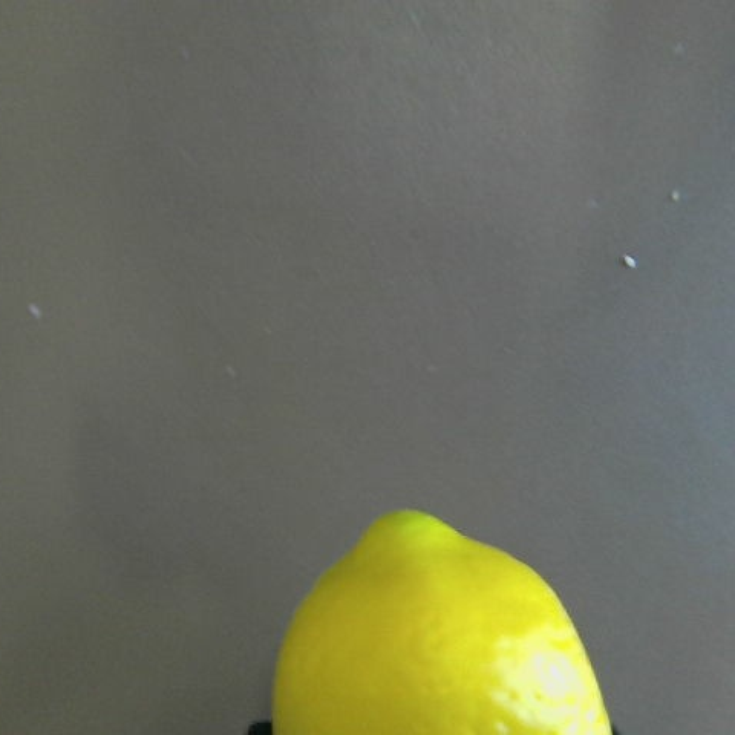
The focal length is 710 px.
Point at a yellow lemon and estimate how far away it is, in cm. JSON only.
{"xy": [427, 634], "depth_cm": 11.0}
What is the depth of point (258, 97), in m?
0.201
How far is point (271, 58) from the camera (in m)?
0.202
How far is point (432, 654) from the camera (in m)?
0.108
